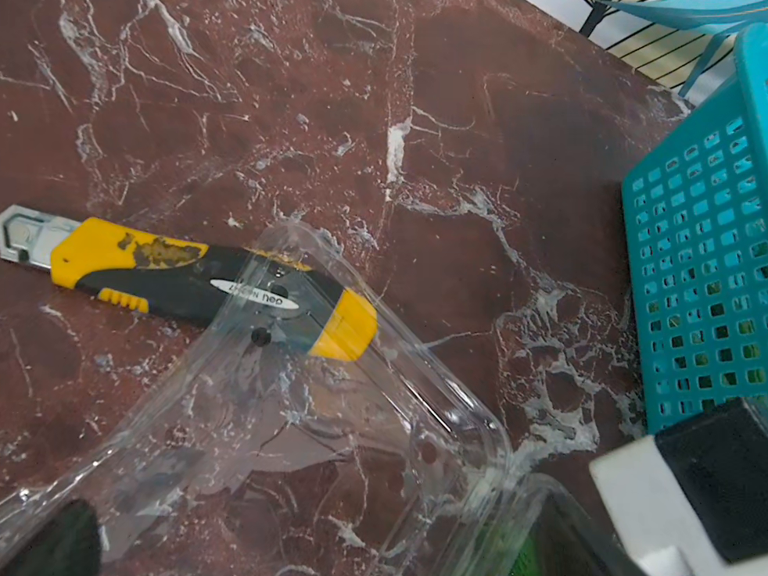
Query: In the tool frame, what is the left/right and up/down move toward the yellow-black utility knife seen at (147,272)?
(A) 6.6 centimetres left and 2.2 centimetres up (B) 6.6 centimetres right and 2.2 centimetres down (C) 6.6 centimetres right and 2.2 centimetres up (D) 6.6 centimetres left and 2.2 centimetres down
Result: (D) 6.6 centimetres left and 2.2 centimetres down
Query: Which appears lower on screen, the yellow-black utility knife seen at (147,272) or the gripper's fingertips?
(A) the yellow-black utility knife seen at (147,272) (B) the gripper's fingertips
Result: (B) the gripper's fingertips
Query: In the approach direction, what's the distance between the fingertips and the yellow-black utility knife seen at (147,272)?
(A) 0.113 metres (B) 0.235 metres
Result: (A) 0.113 metres
